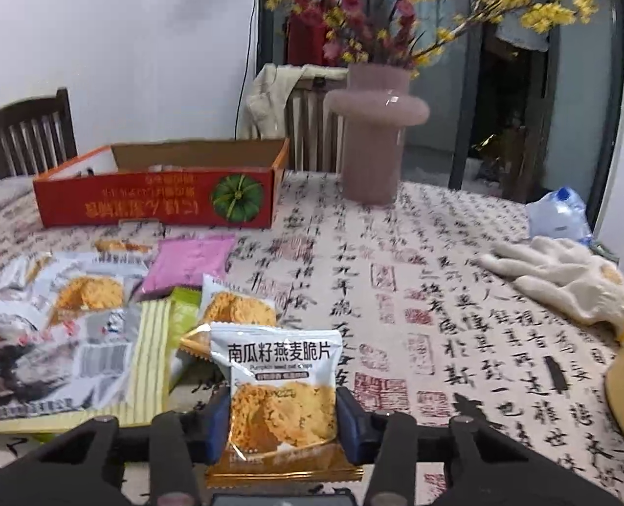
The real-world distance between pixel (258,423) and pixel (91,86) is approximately 1582 millimetres.
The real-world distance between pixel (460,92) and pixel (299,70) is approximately 1171 millimetres.
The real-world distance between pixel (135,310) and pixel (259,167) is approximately 430 millimetres.
